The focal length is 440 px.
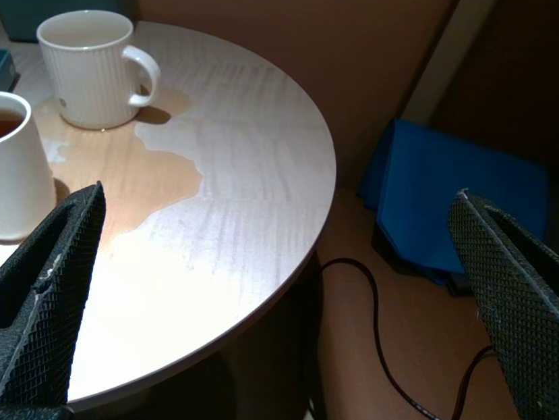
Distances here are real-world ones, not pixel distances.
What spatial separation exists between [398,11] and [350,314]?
0.469 metres

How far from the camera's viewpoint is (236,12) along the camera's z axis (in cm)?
68.2

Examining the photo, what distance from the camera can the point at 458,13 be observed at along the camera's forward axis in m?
0.666

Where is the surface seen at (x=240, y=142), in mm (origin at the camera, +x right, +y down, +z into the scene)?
(-42, -71, 459)

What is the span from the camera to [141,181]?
0.409m

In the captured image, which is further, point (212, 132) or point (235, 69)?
point (235, 69)

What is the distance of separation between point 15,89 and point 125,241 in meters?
0.299

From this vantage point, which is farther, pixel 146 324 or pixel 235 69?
pixel 235 69

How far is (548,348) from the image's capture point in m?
0.082

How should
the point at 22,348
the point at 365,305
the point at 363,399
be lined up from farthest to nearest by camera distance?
the point at 365,305 > the point at 363,399 > the point at 22,348

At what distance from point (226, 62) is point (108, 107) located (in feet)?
0.655

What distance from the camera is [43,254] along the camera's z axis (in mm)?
86

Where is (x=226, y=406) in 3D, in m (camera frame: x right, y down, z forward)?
(-0.097, 0.357, 0.778)

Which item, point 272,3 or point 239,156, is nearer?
point 239,156

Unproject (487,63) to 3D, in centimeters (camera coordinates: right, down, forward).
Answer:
(31.9, -22.5, 69.4)

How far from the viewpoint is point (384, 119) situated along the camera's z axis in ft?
2.771

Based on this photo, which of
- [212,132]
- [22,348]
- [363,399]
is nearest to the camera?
[22,348]

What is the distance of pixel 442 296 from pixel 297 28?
0.478 m

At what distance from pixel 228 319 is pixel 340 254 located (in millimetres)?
432

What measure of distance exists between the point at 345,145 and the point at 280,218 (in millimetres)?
546

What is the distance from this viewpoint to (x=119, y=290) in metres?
0.319

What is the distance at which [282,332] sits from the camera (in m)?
0.837

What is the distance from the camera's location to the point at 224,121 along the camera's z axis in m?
0.485
